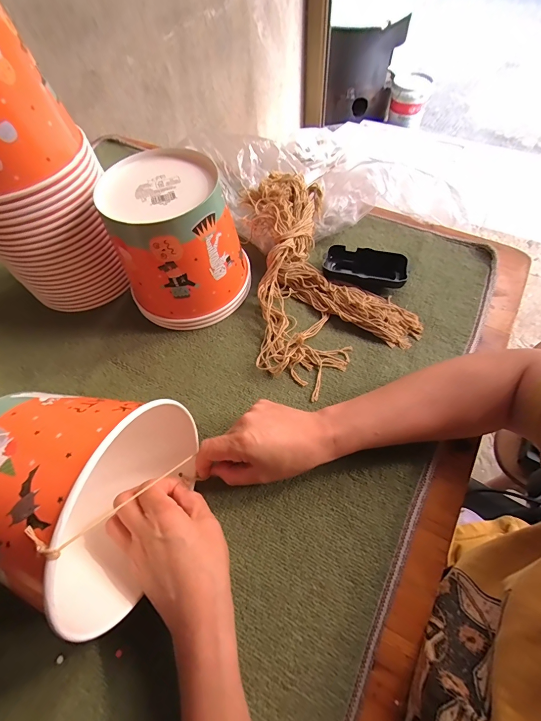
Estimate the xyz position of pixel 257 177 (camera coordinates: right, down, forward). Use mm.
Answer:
(-21, -310, 559)

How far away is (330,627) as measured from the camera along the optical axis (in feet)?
0.92

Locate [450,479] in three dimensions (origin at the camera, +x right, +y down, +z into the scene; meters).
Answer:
(0.184, 0.121, 0.337)

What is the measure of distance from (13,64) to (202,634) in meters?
0.48

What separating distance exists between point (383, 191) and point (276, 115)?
3.513 ft

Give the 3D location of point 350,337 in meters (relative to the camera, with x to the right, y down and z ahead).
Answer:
(0.101, -0.029, 0.418)

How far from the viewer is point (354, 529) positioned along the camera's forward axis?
0.31 meters

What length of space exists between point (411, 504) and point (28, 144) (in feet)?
1.65

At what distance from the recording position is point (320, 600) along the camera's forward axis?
288 mm

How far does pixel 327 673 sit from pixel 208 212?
0.43m

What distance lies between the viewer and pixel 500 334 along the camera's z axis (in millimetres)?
417

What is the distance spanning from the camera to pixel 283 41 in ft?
3.69

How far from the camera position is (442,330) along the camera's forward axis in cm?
41.4

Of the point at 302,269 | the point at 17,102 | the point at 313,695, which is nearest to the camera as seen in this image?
the point at 313,695

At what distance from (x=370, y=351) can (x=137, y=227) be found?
0.954ft

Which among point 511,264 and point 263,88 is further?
point 263,88

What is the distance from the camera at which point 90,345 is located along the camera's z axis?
43.5 centimetres

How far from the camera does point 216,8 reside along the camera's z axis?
2.823 feet

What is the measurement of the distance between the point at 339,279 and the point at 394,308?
82 millimetres

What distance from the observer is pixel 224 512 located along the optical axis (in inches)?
12.87

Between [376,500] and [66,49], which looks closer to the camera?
[376,500]

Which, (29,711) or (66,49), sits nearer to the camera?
(29,711)

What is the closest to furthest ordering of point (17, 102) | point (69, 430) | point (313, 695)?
1. point (69, 430)
2. point (313, 695)
3. point (17, 102)
